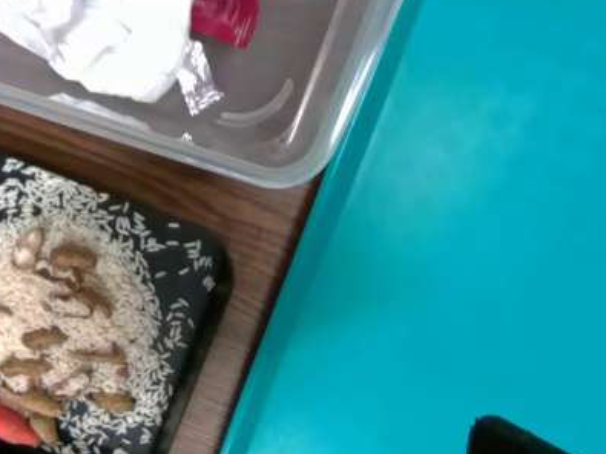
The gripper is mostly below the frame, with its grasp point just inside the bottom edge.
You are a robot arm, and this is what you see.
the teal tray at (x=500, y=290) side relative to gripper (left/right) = right
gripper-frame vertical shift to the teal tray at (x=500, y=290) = 5.9 centimeters down
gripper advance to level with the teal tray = 16.0 centimeters
